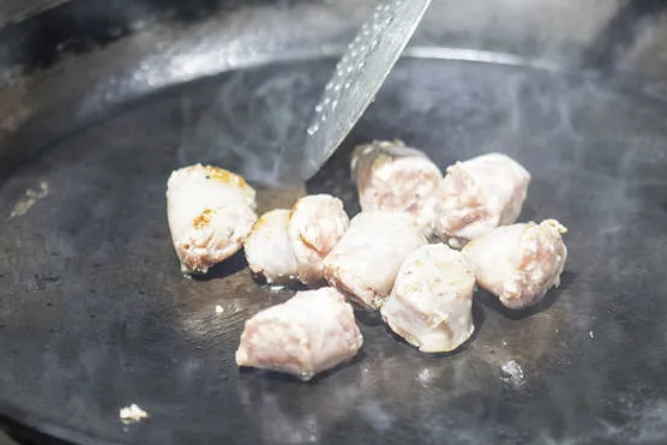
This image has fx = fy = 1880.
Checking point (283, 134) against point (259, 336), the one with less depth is point (259, 336).
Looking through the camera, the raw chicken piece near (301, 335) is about 64.2 centimetres away.
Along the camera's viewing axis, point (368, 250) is 68.4 centimetres out.
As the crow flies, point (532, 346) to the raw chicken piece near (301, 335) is 8.7 centimetres.
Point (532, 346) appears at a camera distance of 67.1 centimetres.
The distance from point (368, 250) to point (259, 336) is 5.8 centimetres.
